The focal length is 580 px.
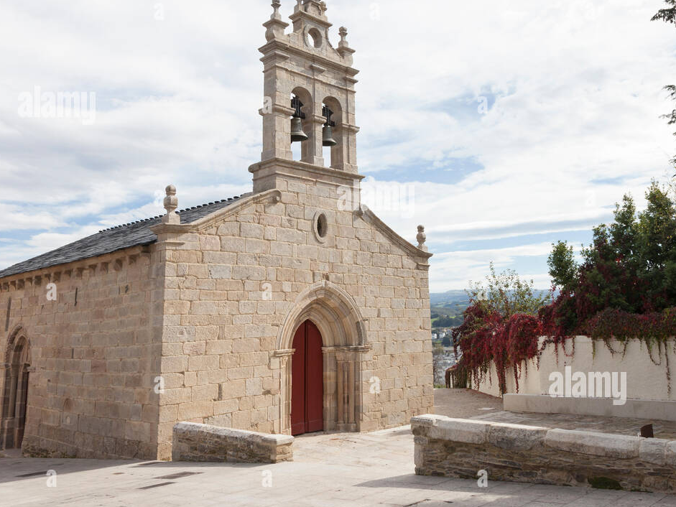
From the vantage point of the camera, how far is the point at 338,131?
42.4ft

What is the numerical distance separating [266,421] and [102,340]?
3381mm

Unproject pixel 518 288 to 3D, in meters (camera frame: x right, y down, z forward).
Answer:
(8.04, 1.54, 25.35)

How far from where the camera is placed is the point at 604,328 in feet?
43.4

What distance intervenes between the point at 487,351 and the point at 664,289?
6276 millimetres

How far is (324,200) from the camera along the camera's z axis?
12.3m

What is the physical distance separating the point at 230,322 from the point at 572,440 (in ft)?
20.9

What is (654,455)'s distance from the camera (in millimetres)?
5261

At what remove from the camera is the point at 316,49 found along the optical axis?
1243cm

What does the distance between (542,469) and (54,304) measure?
35.3 feet

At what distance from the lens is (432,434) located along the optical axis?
7055 mm

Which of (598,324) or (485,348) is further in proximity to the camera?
(485,348)

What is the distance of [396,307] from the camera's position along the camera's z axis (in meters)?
13.6

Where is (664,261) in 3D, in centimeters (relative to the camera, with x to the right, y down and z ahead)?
(861, 22, 1475)

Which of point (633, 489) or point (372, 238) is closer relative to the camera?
point (633, 489)

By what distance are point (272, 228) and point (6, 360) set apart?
813cm

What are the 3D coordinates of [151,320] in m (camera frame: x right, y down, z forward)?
(-3.05, 1.10, 9.81)

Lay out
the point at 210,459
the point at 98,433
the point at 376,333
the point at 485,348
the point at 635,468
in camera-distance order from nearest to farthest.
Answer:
the point at 635,468, the point at 210,459, the point at 98,433, the point at 376,333, the point at 485,348

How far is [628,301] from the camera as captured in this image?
47.6ft

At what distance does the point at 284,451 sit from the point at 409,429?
522cm

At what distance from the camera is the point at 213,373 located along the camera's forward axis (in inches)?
401

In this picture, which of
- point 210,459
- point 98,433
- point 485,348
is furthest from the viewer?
point 485,348

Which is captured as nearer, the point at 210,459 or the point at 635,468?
the point at 635,468
